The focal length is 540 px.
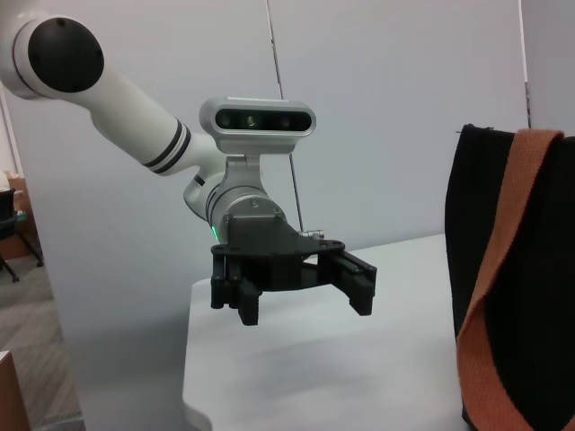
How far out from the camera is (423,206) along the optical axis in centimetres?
91.7

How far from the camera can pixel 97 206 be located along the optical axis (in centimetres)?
80.1

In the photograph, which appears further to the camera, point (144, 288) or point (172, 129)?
point (144, 288)

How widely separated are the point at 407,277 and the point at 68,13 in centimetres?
58.5

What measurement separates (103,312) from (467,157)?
65.2cm

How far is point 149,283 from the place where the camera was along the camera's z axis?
83.4 centimetres

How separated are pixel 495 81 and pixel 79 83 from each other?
70.2 cm

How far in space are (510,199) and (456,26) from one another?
662 millimetres

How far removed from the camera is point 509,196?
0.30 metres

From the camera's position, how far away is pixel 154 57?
0.79m

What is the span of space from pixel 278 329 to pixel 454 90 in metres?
0.54

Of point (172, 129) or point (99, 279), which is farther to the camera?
point (99, 279)

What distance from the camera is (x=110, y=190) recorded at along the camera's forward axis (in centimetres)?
80.2

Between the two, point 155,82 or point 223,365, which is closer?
point 223,365

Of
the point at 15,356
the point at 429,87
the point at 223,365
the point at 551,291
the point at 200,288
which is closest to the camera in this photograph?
the point at 551,291

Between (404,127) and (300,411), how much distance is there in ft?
1.92

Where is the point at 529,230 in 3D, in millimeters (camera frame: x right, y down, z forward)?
(126, 7, 294)

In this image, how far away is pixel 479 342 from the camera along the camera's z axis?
0.32 metres

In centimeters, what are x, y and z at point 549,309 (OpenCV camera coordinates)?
(13.3, 4.8, 28.7)

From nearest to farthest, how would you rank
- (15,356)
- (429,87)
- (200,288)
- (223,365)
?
(223,365) < (200,288) < (429,87) < (15,356)

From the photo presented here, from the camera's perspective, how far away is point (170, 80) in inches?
31.47

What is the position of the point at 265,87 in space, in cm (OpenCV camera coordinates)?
(-4.3, -19.7, 82.9)

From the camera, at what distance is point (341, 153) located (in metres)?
0.87
